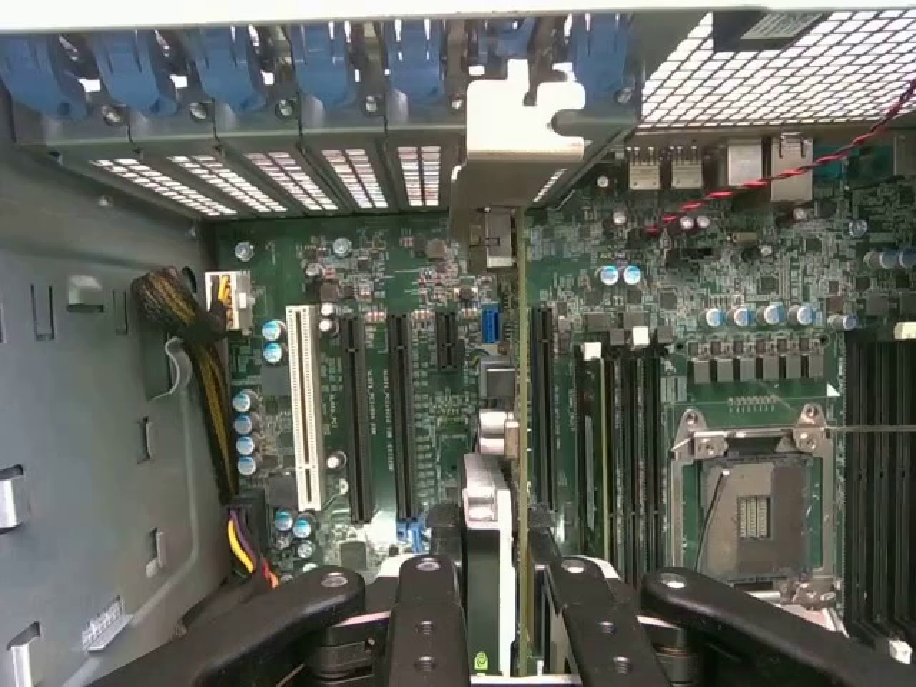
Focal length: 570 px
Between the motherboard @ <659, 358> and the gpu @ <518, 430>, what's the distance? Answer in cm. 12.4 cm
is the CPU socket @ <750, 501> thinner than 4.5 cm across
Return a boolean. False
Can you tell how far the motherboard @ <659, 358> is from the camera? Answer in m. 0.243 m
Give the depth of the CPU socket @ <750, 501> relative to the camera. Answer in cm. 25.5 cm
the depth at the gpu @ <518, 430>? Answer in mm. 142 mm
